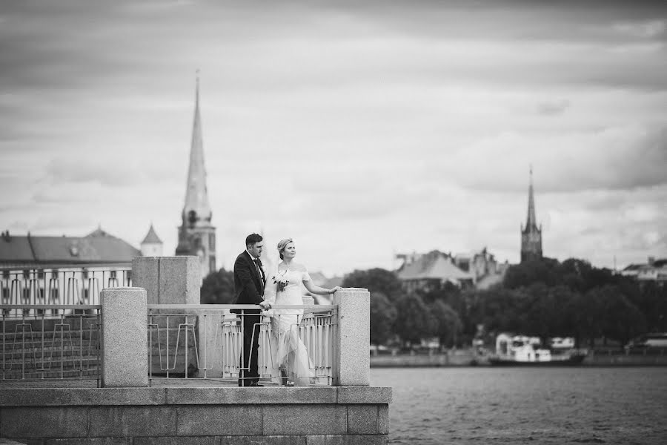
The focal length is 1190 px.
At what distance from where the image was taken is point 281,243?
16.9 metres

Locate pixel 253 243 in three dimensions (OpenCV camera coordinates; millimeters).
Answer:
(-1169, 307, 17328)

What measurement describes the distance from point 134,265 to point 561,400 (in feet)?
165

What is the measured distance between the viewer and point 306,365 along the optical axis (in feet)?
53.1

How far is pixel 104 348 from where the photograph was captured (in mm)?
15148

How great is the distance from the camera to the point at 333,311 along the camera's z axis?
1573 centimetres

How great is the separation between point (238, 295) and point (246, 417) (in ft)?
7.91

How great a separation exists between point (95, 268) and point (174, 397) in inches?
492

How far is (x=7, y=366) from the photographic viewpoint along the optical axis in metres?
19.7

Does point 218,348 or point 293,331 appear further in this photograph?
point 218,348

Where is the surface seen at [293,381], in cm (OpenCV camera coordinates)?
(-54, 215, 1609)

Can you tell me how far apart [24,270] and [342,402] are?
12.4m

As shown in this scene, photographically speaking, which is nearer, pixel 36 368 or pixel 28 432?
pixel 28 432

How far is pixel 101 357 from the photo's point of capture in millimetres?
15344

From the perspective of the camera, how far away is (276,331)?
16406 millimetres

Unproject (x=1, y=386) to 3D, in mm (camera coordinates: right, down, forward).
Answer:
(-4354, 2150, 15617)

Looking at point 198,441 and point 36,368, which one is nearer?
point 198,441

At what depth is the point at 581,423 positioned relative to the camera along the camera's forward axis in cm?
4934

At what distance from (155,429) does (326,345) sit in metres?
2.59

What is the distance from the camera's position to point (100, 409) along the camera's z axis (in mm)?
14820

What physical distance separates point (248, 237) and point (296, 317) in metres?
1.56
